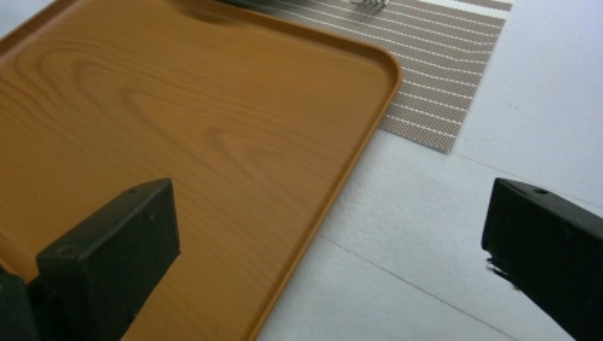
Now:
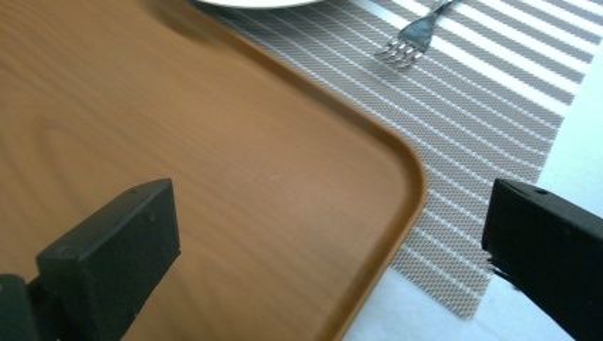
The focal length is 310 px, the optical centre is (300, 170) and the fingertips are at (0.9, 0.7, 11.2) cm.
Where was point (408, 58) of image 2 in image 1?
[380, 5]
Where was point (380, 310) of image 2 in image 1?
[382, 158]
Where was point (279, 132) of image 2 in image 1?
[291, 66]
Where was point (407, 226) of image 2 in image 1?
[386, 104]
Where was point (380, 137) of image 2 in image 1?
[365, 54]
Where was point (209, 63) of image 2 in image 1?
[235, 35]
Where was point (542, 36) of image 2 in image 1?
out of view
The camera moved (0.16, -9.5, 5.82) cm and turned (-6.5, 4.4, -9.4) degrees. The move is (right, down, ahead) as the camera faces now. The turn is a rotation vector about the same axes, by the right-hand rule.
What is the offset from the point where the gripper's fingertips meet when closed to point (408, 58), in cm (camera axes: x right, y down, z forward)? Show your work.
Match in image 1: (380, 5)
Lens distortion: small
Without the rotation = (380, 5) rotated by (6.5, -4.4, 9.4) degrees = (389, -24)
Parallax in y = -24 - 58 = -82 px
Pixels from centre = -24 - 170 = -194 px
Depth = (focal length * move down - pixels from centre * move ahead) / parallax = (310 * (-9.5) - (-194) * 5.82) / (-82) = (-2945 - (-1129.08)) / (-82) = -1815.92 / (-82) = 22.1 cm
Right of the camera = (x - centre x) * depth / focal length = (408 - 300) * 22.1 / 310 = 7.7 cm
Down from the camera = (y - centre y) * depth / focal length = (58 - 170) * 22.1 / 310 = -8.0 cm
Offset = (right, down, depth) - fingertips = (7.7, -8.0, 22.1) - (0.9, 0.7, 11.2) = (6.8, -8.7, 10.9) cm
Between the fingers? no
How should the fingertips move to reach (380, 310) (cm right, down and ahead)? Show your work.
Match in image 1: (382, 158)
Lens distortion: small
Without the rotation = (382, 158) rotated by (6.5, -4.4, 9.4) degrees = (361, 135)
Parallax in y = 135 - 310 = -175 px
Pixels from centre = 135 - 170 = -35 px
Depth = (focal length * move down - pixels from centre * move ahead) / parallax = (310 * (-9.5) - (-35) * 5.82) / (-175) = (-2945 - (-203.7)) / (-175) = -2741.3 / (-175) = 15.7 cm
Right of the camera = (x - centre x) * depth / focal length = (380 - 300) * 15.7 / 310 = 4.1 cm
Down from the camera = (y - centre y) * depth / focal length = (310 - 170) * 15.7 / 310 = 7.1 cm
Offset = (right, down, depth) - fingertips = (4.1, 7.1, 15.7) - (0.9, 0.7, 11.2) = (3.2, 6.4, 4.5) cm
Between the fingers? no
